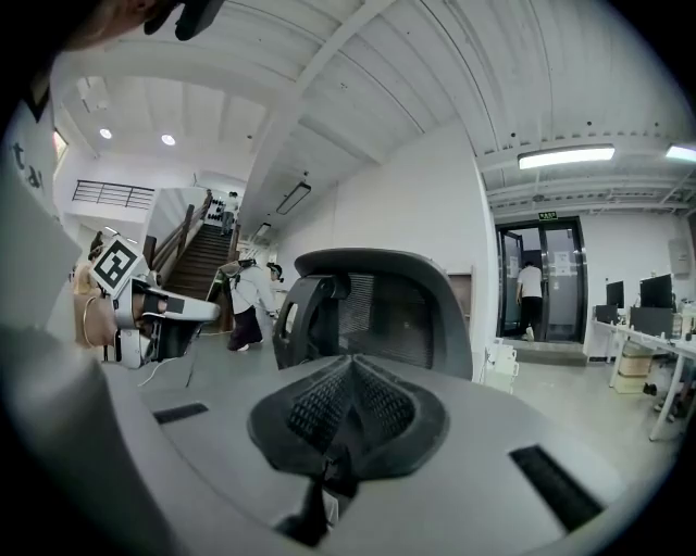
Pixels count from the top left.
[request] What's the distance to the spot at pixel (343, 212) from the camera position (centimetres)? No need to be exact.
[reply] 236
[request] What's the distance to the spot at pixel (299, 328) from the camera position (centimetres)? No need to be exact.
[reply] 17
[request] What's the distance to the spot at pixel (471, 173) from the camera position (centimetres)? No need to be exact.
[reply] 107
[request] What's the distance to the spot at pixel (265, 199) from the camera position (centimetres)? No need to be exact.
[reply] 310
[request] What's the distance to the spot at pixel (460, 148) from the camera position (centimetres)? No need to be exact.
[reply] 113
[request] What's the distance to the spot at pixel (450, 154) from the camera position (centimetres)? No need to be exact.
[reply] 121
